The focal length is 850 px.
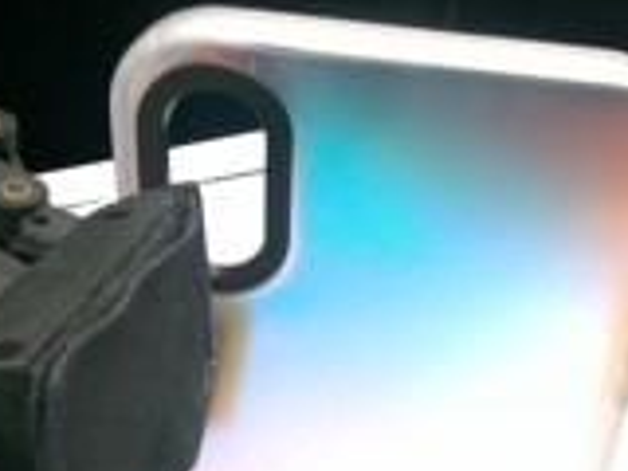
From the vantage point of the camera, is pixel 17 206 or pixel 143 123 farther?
pixel 17 206

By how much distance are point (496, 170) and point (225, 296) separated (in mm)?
40

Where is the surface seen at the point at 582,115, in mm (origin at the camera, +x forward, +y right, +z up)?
(100, 33, 15)

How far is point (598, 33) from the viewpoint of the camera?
1466 millimetres

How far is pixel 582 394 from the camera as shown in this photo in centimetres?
11.6

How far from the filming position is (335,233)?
11.1 centimetres

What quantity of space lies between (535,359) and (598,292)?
13 millimetres

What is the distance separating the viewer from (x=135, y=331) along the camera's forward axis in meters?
0.07

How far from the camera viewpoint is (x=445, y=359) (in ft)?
0.39

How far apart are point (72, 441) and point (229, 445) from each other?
0.235ft

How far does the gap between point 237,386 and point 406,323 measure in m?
0.03

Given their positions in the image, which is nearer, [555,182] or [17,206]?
[555,182]

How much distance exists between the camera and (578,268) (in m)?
0.11

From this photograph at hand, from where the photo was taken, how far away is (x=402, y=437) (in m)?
0.12

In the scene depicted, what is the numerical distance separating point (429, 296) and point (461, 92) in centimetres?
2.8

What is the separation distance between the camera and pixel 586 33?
1.47 meters

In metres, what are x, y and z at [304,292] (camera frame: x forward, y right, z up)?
(0.115, -0.001, -0.007)

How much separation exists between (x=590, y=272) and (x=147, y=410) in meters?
0.06

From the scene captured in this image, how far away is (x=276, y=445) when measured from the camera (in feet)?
0.42

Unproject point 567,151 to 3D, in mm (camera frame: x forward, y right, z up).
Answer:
(102, 32, 10)
